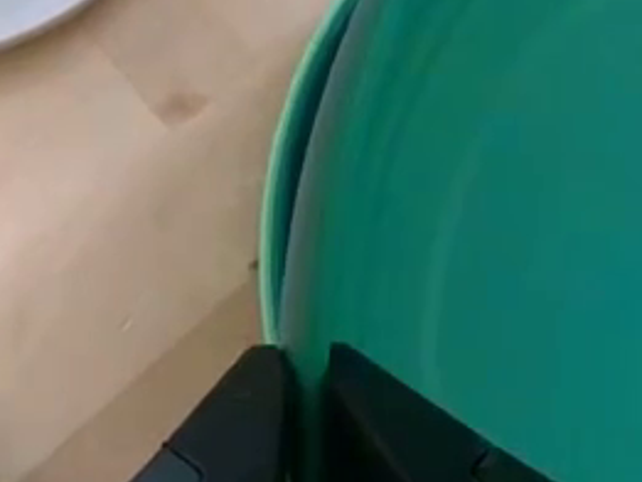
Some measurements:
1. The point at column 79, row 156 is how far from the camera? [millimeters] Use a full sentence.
The point at column 79, row 156 sits 217 mm from the camera.
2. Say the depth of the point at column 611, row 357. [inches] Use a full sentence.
From where the picture was taken, the point at column 611, row 357 is about 7.0 in away.
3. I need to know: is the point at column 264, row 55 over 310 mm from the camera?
no
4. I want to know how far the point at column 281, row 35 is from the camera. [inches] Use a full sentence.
The estimated depth of the point at column 281, row 35 from the camera is 9.6 in.
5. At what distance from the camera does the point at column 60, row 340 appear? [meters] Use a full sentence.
Measured from the camera, the point at column 60, row 340 is 0.209 m away.
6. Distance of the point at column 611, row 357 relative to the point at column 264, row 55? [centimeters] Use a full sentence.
A straight line from the point at column 264, row 55 to the point at column 611, row 357 would be 12.9 cm long.
